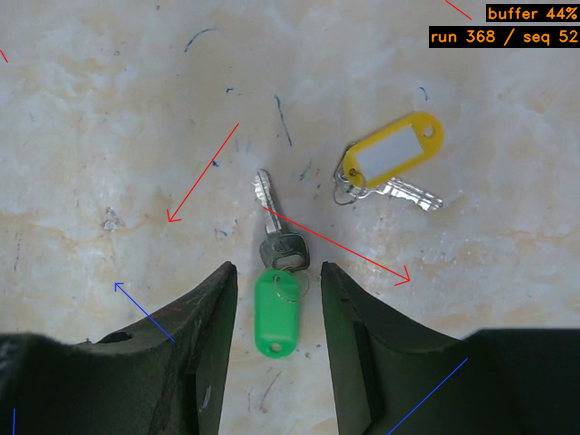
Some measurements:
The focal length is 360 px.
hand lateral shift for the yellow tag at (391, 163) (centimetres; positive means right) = 5
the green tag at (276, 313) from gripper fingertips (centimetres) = 4
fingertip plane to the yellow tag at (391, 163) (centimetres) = 5
